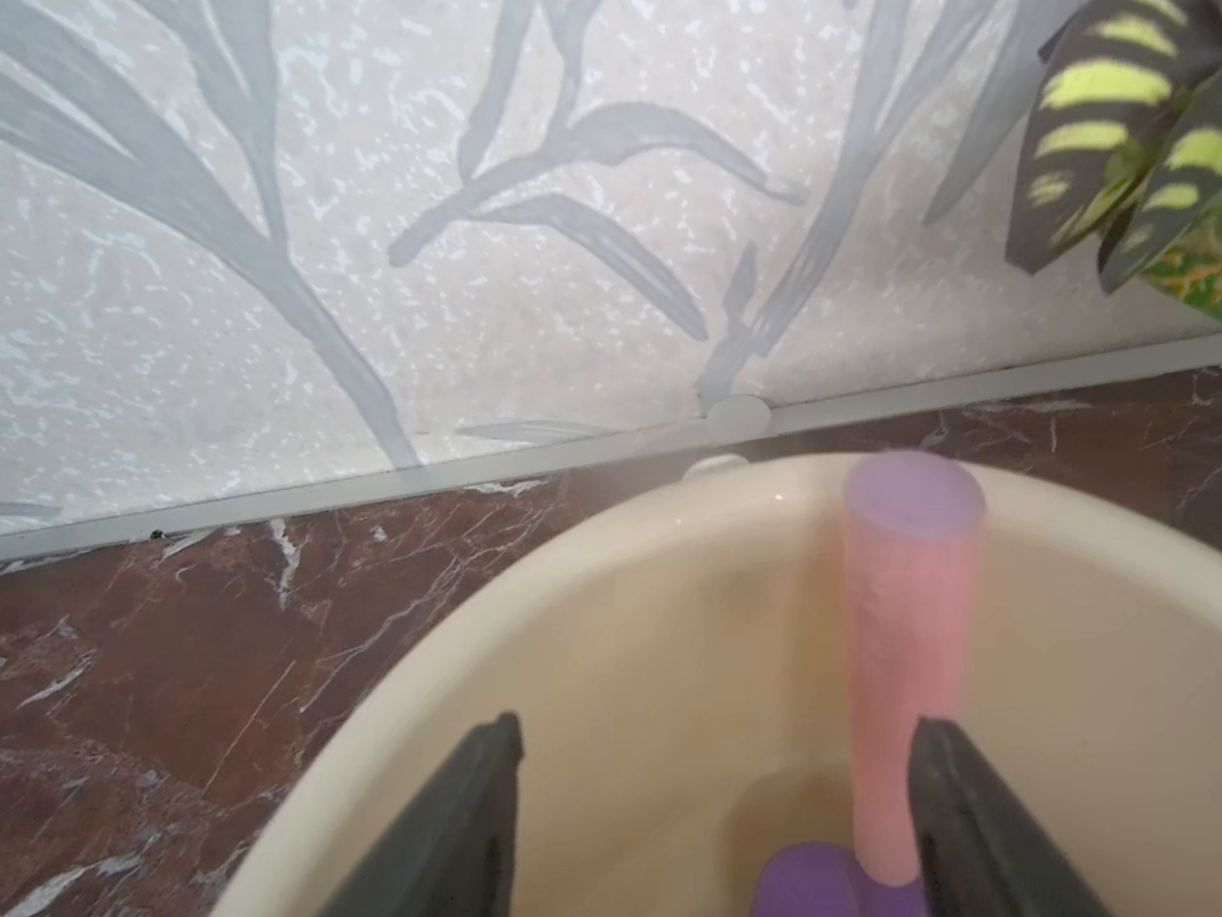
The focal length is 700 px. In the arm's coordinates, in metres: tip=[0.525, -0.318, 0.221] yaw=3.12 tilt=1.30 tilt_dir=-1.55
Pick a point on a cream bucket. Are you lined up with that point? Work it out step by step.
Cream bucket: at (578, 606)
Where the gripper would land, going straight down: below the image
Offset right in the image ≈ -0.032 m
Offset up in the image ≈ 0.040 m
Image right, in the arm's axes = (cos(yaw), sin(yaw)) = (cos(3.12), sin(3.12)) = (-1.000, 0.022)
Image up, in the arm's axes = (-sin(yaw), cos(yaw)) = (-0.022, -1.000)
Move = offset right × image right + offset up × image up = -0.032 × (-1.000, 0.022) + 0.040 × (-0.022, -1.000) = (0.031, -0.041) m
New position = tip + move = (0.525, -0.318) + (0.031, -0.041) = (0.556, -0.359) m
Distance to move = √(0.031² + (-0.041)²) = 0.051 m
Lined up (within 0.02 m)? 0.051 ≥ 0.02, so no
